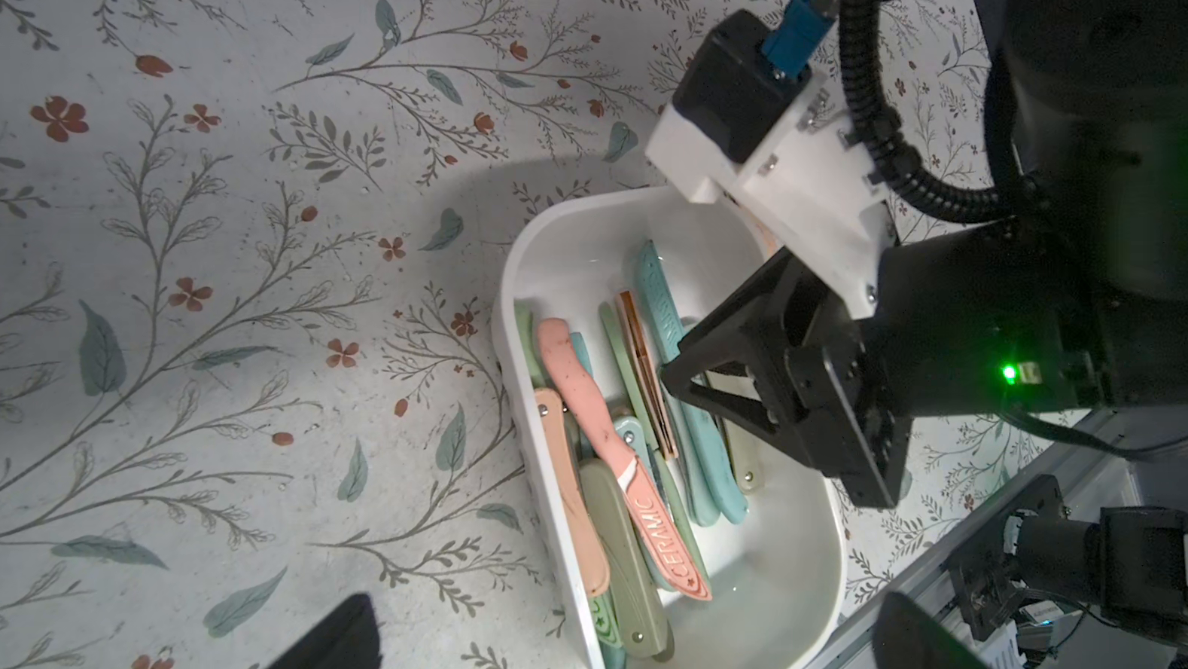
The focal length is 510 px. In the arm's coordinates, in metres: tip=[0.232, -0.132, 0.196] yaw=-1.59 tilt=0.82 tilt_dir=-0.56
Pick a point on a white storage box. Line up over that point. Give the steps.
White storage box: pixel (747, 637)
Spot straight below the gripper: (446, 510)
Gap right in the image ≈ 0.167 m
Gap up in the image ≈ -0.074 m
Image right, in the arm's axes = (cos(yaw), sin(yaw)) = (cos(-1.59), sin(-1.59)) = (-0.019, -1.000)
Image up, in the arm's axes = (-sin(yaw), cos(yaw)) = (1.000, -0.019)
Move = gap right × image right + gap up × image up = 0.167 × (-0.019, -1.000) + (-0.074) × (1.000, -0.019) = (-0.077, -0.166) m
Target = tip + move = (0.232, -0.132) + (-0.077, -0.166) = (0.155, -0.298) m
Length of the move = √((-0.077)² + (-0.166)²) = 0.183 m
Lined up before the move (within 0.02 m)? 0.183 ≥ 0.02, so no
